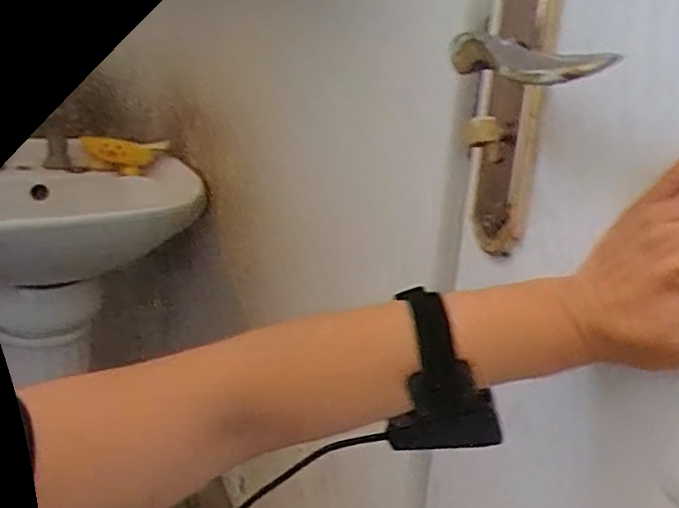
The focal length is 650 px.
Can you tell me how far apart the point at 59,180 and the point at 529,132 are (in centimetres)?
77.7

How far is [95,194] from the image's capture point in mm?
994

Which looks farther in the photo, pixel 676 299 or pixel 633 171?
pixel 633 171

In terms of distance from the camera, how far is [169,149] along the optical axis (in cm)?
102.7

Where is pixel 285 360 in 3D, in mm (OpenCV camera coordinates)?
(-30, 60, 364)

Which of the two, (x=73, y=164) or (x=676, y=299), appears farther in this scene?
(x=73, y=164)

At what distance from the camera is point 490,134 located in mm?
450

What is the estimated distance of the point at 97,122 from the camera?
1104mm

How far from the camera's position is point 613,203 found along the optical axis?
0.414 meters

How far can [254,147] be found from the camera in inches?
36.84

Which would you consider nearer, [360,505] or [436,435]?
[436,435]

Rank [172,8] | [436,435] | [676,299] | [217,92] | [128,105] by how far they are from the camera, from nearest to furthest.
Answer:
[676,299] → [436,435] → [172,8] → [217,92] → [128,105]

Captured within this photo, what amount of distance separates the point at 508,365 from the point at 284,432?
0.131 m

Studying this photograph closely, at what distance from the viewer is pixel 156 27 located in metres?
0.753

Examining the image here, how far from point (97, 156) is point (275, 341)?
76.4 cm

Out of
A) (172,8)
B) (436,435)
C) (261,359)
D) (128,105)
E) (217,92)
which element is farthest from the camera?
(128,105)

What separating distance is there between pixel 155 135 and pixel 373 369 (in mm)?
769

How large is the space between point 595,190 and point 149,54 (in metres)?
0.619

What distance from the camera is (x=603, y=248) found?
0.375 m

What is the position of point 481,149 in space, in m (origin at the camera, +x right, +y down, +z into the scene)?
(0.101, -0.074, 0.460)

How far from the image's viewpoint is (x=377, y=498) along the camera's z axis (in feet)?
2.394

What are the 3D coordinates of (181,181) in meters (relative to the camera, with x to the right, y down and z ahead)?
(-0.251, -0.116, 1.029)

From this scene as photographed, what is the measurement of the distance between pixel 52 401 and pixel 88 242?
50.0cm
